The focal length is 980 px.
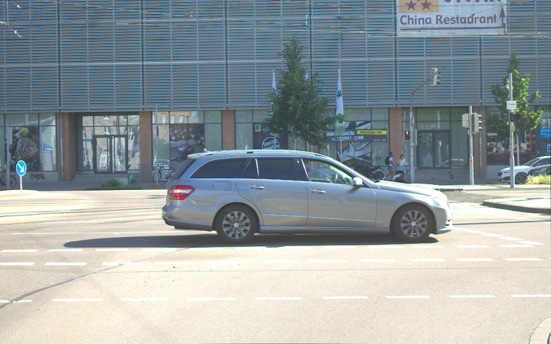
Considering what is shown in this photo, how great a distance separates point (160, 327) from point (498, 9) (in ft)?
185

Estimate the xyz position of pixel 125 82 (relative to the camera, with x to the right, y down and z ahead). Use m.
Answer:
(-9.49, -5.44, 62.88)

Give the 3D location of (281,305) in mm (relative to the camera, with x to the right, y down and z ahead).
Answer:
(78, 1372, 9924)

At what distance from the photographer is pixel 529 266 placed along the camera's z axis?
13236 millimetres

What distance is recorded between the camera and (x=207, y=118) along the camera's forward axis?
6337 cm

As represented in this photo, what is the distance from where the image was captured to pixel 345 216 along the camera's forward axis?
51.7 feet

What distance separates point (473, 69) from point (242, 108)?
14757 millimetres

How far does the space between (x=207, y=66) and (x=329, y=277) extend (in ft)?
169

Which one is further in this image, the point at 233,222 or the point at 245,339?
the point at 233,222

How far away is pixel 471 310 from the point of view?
9668 mm

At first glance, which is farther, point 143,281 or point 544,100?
point 544,100

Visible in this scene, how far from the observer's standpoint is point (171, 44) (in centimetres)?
6286

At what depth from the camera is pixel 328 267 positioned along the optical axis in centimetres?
1281

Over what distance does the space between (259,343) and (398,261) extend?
5.82 meters

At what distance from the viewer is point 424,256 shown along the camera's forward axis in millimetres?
14238

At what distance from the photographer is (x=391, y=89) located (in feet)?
204

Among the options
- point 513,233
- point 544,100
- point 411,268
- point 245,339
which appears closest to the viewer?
point 245,339

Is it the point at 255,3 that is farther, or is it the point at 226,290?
the point at 255,3

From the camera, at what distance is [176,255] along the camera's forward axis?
14183 millimetres

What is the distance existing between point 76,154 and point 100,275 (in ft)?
172

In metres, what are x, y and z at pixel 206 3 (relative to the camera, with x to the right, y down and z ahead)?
(-4.28, -10.46, 62.59)

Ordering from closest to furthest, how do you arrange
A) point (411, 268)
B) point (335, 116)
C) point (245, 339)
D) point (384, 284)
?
point (245, 339) → point (384, 284) → point (411, 268) → point (335, 116)

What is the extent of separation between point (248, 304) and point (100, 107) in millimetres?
54563
